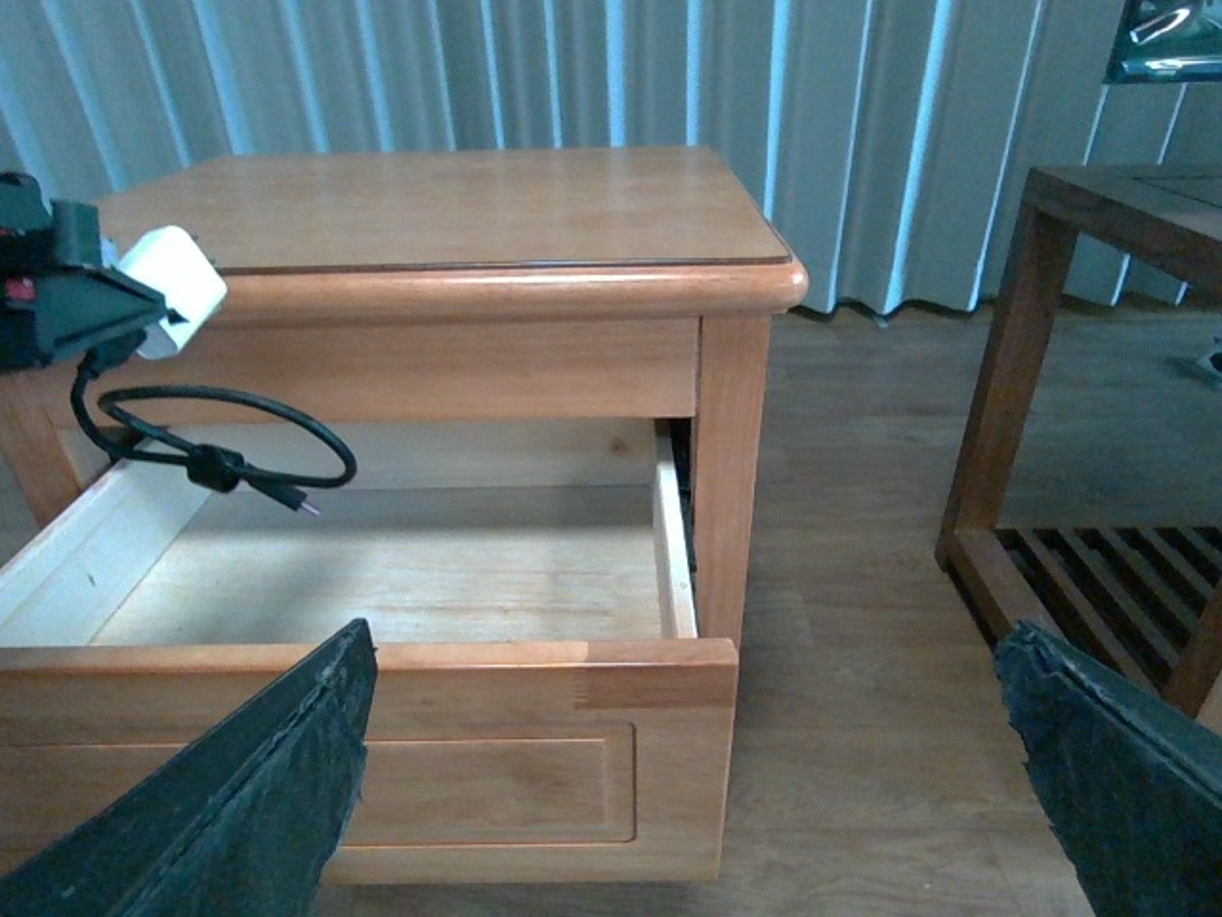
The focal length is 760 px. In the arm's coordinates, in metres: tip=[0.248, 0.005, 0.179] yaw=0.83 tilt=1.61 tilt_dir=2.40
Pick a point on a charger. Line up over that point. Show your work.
Charger: at (168, 277)
Spot straight below the gripper: below the picture
Offset right in the picture ~ -0.189 m
Offset up in the picture ~ 0.230 m
Picture right, in the arm's axes = (cos(yaw), sin(yaw)) = (cos(0.83), sin(0.83)) = (0.675, 0.738)
Picture up, in the arm's axes = (-sin(yaw), cos(yaw)) = (-0.738, 0.675)
Move = offset right * picture right + offset up * picture up = -0.189 * (0.675, 0.738) + 0.230 * (-0.738, 0.675) = (-0.297, 0.016) m
Goal = tip + move = (0.248, 0.005) + (-0.297, 0.016) = (-0.049, 0.021) m
Distance to move = sqrt((-0.297)**2 + 0.016**2) = 0.297 m
Lined up to begin with (within 0.02 m)? 0.297 >= 0.02, so no
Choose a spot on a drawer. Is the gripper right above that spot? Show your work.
Drawer: at (380, 765)
Spot straight below the gripper: below the picture
Offset right in the picture ~ -0.106 m
Offset up in the picture ~ 0.136 m
Picture right, in the arm's axes = (cos(yaw), sin(yaw)) = (cos(0.83), sin(0.83)) = (0.675, 0.738)
Picture up, in the arm's axes = (-sin(yaw), cos(yaw)) = (-0.738, 0.675)
Move = offset right * picture right + offset up * picture up = -0.106 * (0.675, 0.738) + 0.136 * (-0.738, 0.675) = (-0.172, 0.014) m
Goal = tip + move = (0.248, 0.005) + (-0.172, 0.014) = (0.076, 0.019) m
Distance to move = sqrt((-0.172)**2 + 0.014**2) = 0.173 m
Lined up (within 0.02 m)? 0.173 >= 0.02, so no
